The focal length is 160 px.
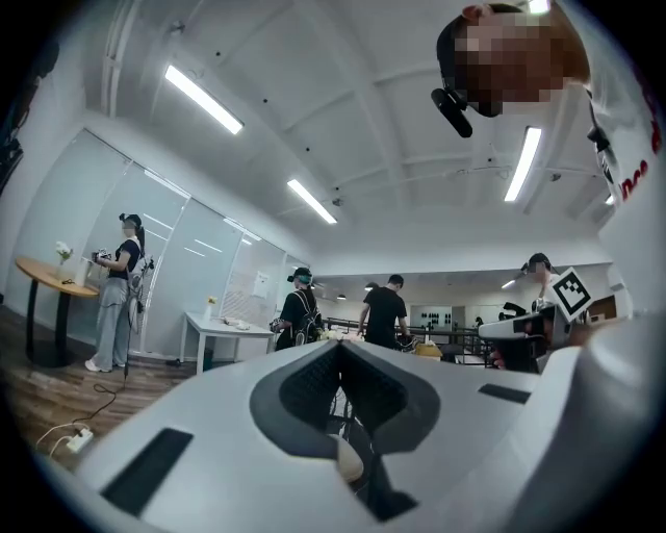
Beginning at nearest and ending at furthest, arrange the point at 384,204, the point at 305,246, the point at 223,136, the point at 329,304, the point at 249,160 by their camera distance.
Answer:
the point at 223,136
the point at 249,160
the point at 384,204
the point at 305,246
the point at 329,304

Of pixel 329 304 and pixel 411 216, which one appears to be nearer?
pixel 411 216

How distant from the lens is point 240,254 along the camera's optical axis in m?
2.632

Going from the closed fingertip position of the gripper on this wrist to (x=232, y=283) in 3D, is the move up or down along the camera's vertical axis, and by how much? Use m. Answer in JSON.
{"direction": "down", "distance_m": 0.293}

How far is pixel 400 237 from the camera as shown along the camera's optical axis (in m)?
3.423

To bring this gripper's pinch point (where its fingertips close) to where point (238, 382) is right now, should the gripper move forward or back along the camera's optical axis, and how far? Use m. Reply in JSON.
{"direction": "back", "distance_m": 0.057}

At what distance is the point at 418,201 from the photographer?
320.0cm

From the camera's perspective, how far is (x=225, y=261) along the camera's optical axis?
2.369 metres

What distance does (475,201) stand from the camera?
266.7cm

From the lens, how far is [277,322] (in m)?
1.415

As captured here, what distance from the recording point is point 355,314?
486.7cm

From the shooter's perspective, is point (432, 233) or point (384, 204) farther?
point (384, 204)

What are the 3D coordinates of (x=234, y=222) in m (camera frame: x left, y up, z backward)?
(1.838, 0.762, -2.523)

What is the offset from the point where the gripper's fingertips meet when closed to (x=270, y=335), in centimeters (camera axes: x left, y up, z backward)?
(89.4, -91.6, -181.2)

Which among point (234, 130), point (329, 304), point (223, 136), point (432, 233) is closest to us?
point (234, 130)

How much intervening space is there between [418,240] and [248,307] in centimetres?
373.8

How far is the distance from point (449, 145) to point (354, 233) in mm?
2866

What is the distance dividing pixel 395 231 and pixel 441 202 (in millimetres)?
1261

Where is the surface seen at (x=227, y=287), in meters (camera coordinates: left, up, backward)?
(1.856, -0.409, -2.366)

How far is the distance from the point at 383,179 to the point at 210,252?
11.296ft

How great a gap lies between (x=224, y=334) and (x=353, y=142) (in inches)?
131.64

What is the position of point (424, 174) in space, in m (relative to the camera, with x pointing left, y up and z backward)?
(-1.698, 1.729, -2.551)

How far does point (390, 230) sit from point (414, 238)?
2.017ft

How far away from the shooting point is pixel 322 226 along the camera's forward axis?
13.877 ft

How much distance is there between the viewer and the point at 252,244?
284.7 cm

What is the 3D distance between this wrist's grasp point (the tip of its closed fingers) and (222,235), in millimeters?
3001

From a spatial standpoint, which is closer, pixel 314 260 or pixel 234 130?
pixel 234 130
